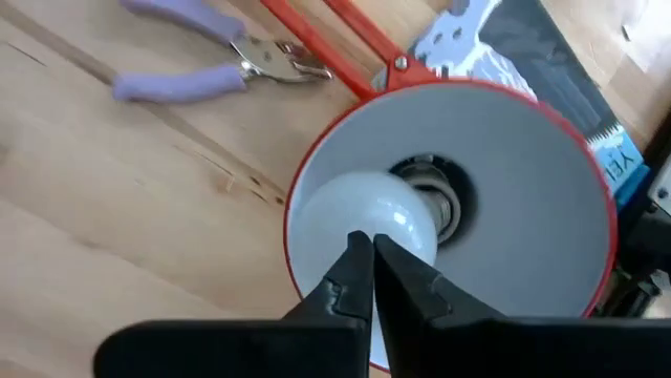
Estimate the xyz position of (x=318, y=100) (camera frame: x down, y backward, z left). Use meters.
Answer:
(-0.063, -0.237, 0.016)

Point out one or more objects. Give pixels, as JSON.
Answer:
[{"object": "white lightbulb", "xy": [351, 210]}]

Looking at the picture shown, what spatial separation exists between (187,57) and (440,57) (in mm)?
172

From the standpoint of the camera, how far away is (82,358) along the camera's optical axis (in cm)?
21.9

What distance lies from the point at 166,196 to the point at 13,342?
127 mm

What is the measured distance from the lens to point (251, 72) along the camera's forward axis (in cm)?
21.6

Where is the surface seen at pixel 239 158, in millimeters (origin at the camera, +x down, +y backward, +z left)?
(-22, -229, 69)

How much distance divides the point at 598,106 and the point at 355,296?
314mm

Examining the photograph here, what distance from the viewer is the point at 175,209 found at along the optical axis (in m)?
0.223

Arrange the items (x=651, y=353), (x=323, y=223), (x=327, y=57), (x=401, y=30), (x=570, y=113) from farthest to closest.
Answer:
(x=570, y=113), (x=401, y=30), (x=327, y=57), (x=323, y=223), (x=651, y=353)

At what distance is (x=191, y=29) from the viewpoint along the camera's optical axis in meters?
0.214

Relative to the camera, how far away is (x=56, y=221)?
0.208m

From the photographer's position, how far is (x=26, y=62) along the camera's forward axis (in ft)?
0.646

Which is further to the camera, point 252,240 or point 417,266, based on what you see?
point 252,240

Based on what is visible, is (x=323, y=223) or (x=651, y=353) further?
(x=323, y=223)

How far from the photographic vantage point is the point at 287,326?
35 millimetres

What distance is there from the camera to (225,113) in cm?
22.4
